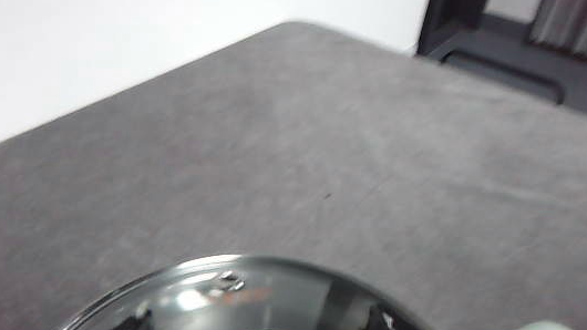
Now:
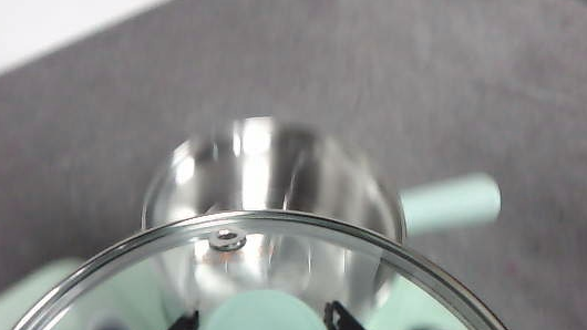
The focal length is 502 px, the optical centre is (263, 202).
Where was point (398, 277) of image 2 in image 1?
moved
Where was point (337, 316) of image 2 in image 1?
on the gripper
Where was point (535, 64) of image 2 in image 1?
[503, 162]
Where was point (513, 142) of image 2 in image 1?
[510, 253]
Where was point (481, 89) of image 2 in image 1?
[454, 193]
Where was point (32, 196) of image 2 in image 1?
out of view
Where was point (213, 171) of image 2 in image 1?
out of view
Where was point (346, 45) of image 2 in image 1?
[291, 154]
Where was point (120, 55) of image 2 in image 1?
[3, 182]
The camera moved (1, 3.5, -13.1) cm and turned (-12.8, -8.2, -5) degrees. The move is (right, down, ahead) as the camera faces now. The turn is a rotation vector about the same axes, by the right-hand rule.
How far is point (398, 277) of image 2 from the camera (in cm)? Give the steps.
Match in image 1: it moved, so can't triangulate
Depth by eye: about 18.3 cm
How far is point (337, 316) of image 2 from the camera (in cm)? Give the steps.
Match in image 1: it moves with the camera, so can't triangulate
Depth by eye: about 11.0 cm
